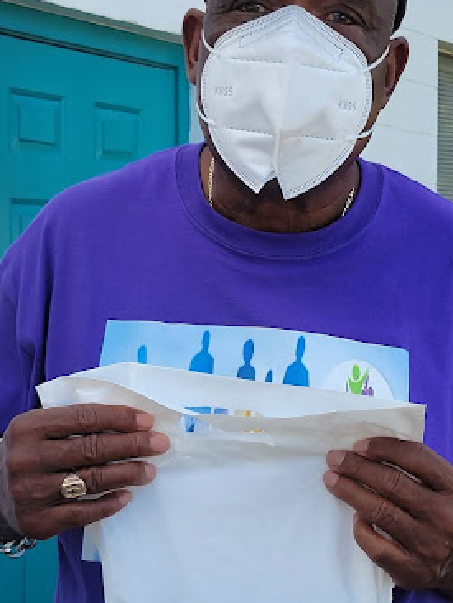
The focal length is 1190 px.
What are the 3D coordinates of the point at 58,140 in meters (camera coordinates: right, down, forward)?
(-0.56, -0.54, 4.04)

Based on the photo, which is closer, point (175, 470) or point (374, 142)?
point (175, 470)

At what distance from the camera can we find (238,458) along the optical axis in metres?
1.25

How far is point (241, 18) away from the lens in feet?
4.98

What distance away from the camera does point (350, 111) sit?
154 cm

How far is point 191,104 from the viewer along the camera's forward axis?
458cm

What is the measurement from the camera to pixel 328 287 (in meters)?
1.41

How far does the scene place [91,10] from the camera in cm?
393

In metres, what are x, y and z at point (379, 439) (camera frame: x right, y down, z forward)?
(0.16, 0.14, 1.22)

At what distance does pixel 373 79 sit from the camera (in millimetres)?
1569

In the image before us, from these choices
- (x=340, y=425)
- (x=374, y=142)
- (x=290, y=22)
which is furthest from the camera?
(x=374, y=142)

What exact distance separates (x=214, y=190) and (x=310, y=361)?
26 centimetres

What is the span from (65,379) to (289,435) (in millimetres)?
244

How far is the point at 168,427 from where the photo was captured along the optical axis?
4.07 feet

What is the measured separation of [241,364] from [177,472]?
17 centimetres

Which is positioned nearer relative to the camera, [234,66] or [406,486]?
[406,486]

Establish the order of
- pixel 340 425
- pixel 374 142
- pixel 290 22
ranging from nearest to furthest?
pixel 340 425 → pixel 290 22 → pixel 374 142

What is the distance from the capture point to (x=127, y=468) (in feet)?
4.03

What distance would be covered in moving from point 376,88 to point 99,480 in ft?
2.20

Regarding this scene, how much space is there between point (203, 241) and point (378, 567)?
17.4 inches

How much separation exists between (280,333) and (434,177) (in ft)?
16.1

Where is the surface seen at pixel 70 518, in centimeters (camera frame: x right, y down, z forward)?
(-16, 23, 124)

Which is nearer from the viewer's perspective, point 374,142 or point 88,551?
point 88,551
